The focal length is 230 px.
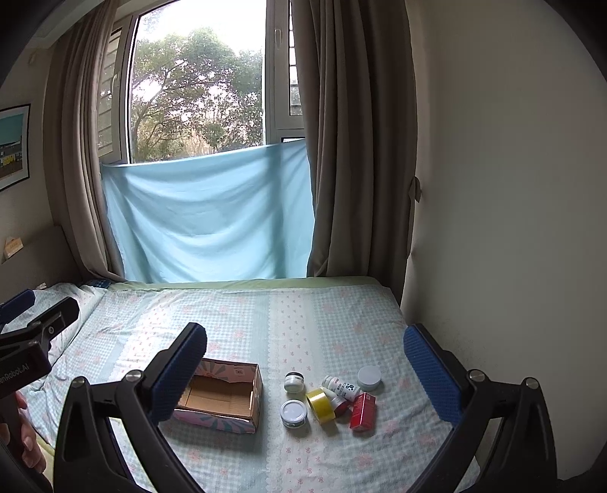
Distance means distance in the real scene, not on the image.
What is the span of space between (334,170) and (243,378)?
2.681ft

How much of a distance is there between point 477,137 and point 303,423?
3.249ft

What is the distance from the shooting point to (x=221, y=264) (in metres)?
1.270

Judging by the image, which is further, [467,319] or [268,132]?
[268,132]

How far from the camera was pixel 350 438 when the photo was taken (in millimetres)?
449

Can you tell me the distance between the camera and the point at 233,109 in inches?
38.39

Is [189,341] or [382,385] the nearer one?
[189,341]

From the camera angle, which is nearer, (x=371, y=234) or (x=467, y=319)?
(x=467, y=319)

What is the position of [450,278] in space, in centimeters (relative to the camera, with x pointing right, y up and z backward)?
(55.9, -7.4, -75.7)

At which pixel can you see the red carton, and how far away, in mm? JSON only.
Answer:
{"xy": [363, 412], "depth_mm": 478}

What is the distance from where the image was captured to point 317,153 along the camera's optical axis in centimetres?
90.3

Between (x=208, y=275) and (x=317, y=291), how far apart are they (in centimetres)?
68.7

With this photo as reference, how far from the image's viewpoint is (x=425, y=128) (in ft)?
2.553

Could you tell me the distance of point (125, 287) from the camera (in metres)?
1.014

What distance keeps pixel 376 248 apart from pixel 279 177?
0.596m

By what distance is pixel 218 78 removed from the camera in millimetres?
885

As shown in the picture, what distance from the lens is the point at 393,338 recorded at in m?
0.750

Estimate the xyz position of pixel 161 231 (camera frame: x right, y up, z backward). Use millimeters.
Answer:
(-823, 159, -1165)
